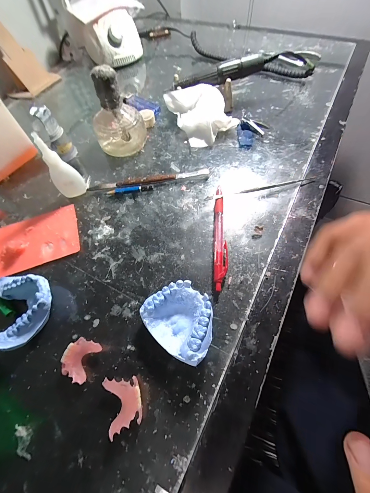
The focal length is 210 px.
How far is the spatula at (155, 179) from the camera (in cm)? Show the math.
Opposite edges: (87, 189), (209, 172)
True size parallel to the image plane ≈ 17.5 cm
Apparent size = √((209 - 87)² + (189 - 172)²) = 123 px
Distance = focal length · true size / apparent size = 210 · 17.5 / 123 = 29.9 cm
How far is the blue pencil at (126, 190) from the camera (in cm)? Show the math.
Opposite edges: (106, 192), (154, 187)
True size parallel to the image plane ≈ 6.7 cm
Apparent size = √((154 - 106)² + (192 - 187)²) = 48 px
Distance = focal length · true size / apparent size = 210 · 6.7 / 48 = 29.3 cm
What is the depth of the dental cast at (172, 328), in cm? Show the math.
Opposite edges: (147, 298), (205, 356)
True size parallel to the image plane ≈ 7.8 cm
Apparent size = √((205 - 147)² + (356 - 298)²) = 82 px
Distance = focal length · true size / apparent size = 210 · 7.8 / 82 = 20.0 cm
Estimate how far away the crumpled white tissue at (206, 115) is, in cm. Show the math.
Opposite edges: (175, 89), (211, 146)
True size parallel to the image plane ≈ 10.6 cm
Apparent size = √((211 - 175)² + (146 - 89)²) = 67 px
Distance = focal length · true size / apparent size = 210 · 10.6 / 67 = 33.2 cm
